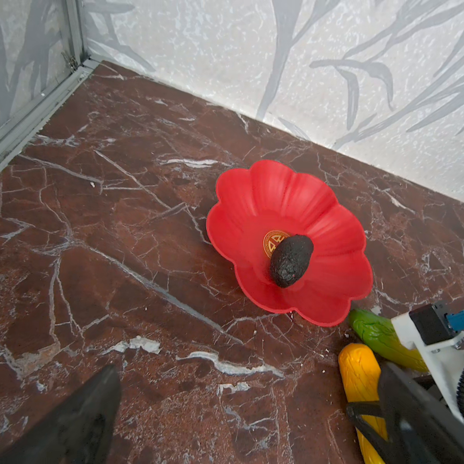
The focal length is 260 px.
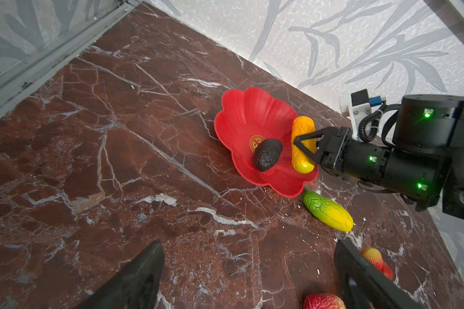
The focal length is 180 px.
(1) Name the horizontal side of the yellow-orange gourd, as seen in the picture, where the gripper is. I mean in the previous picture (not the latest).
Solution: left
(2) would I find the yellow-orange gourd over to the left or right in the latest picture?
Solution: right
